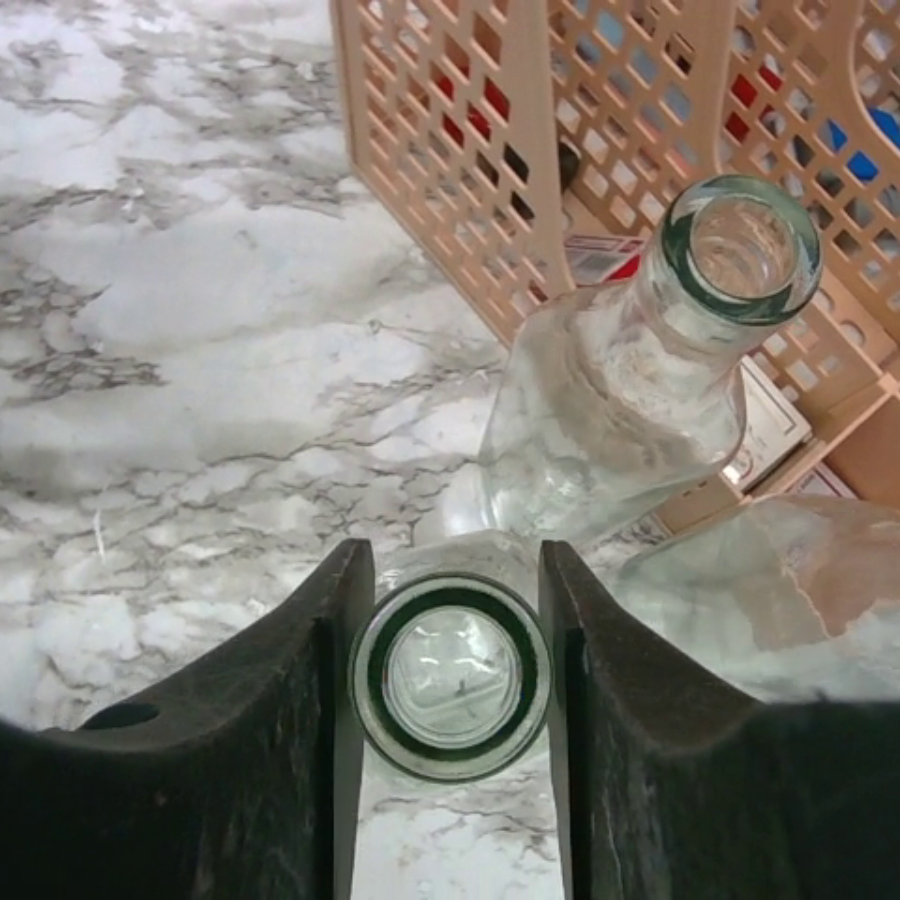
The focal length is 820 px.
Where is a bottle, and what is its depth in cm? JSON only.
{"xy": [617, 422], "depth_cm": 19.1}
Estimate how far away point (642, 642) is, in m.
0.096
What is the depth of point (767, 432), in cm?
36.4
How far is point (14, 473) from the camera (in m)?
0.370
